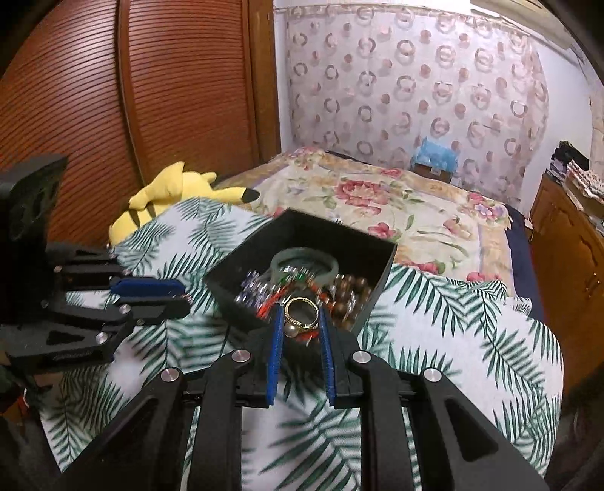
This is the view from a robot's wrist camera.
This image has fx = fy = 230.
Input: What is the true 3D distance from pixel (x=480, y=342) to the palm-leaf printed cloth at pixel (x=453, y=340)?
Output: 35 millimetres
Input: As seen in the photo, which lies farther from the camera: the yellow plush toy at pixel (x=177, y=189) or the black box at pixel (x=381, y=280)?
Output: the yellow plush toy
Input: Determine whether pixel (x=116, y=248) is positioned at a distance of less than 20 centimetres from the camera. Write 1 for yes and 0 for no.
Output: 0
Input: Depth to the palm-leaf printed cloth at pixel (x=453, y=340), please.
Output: 179 millimetres
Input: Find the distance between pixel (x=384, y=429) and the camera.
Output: 46 millimetres
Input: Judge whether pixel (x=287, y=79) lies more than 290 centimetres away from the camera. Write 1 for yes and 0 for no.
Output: 0
